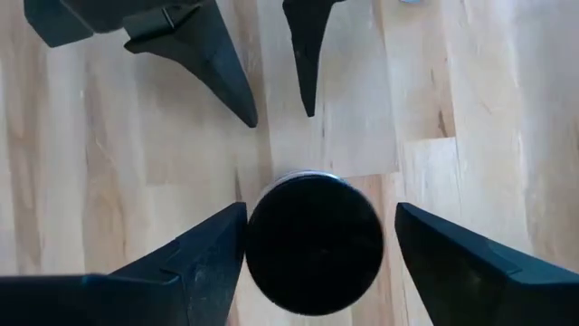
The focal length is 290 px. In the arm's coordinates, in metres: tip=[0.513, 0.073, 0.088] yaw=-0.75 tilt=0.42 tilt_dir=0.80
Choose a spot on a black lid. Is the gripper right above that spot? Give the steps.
Black lid: pixel (315, 244)
Going straight down, the gripper lands at: (322, 214)
Gap right in the image ≈ -0.003 m
Gap up in the image ≈ -0.012 m
Image right, in the arm's axes = (cos(yaw), sin(yaw)) = (cos(-0.75), sin(-0.75)) = (0.732, -0.682)
Image up, in the arm's axes = (-sin(yaw), cos(yaw)) = (0.682, 0.732)
Move = gap right * image right + gap up * image up = -0.003 * (0.732, -0.682) + (-0.012) * (0.682, 0.732) = (-0.010, -0.007) m
New position = tip + move = (0.513, 0.073) + (-0.010, -0.007) = (0.503, 0.066) m
Length of the move = sqrt((-0.010)^2 + (-0.007)^2) = 0.012 m
Lined up (within 0.02 m)? 0.012 < 0.02, so yes
